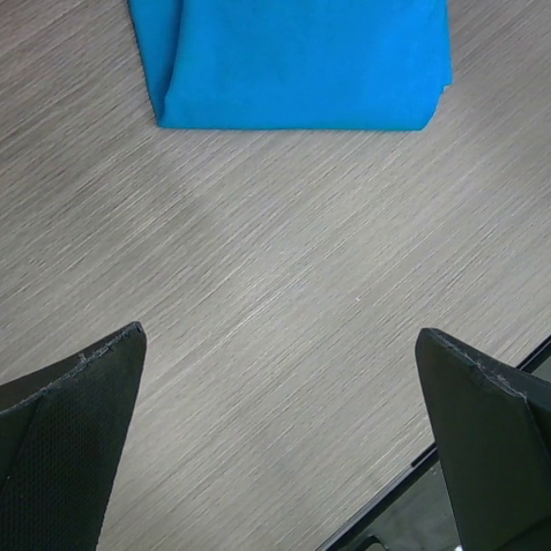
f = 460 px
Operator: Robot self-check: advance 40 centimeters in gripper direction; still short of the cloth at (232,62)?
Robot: no
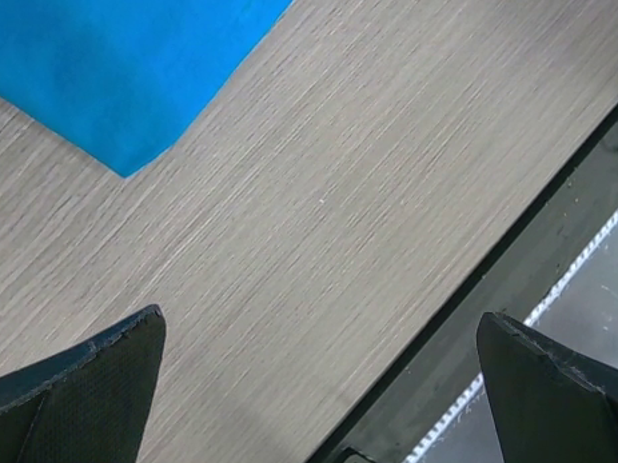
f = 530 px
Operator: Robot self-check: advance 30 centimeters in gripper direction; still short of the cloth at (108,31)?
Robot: no
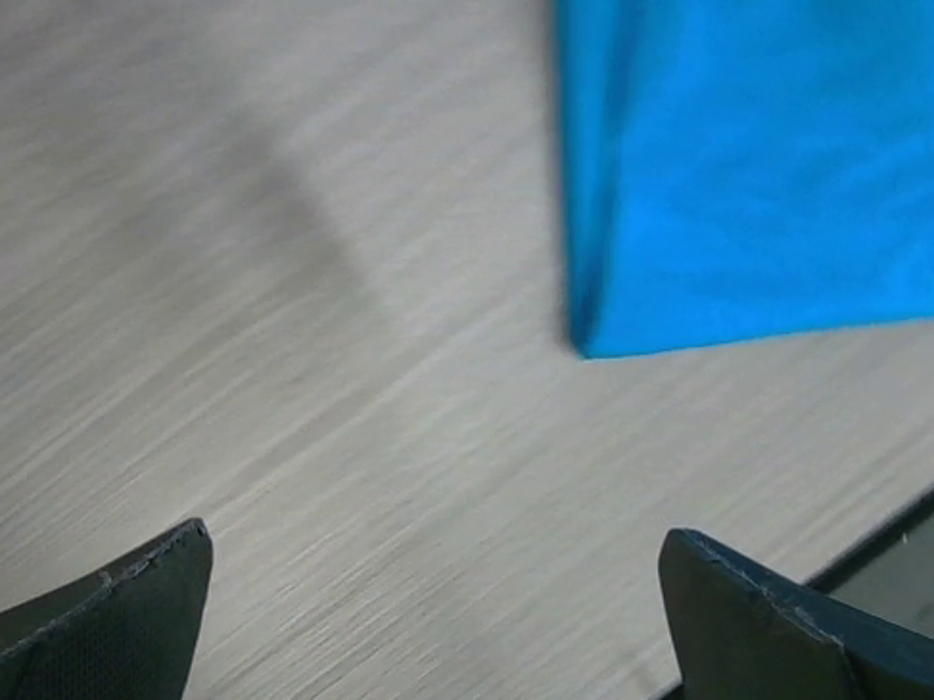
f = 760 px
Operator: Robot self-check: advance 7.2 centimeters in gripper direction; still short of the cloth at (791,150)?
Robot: yes
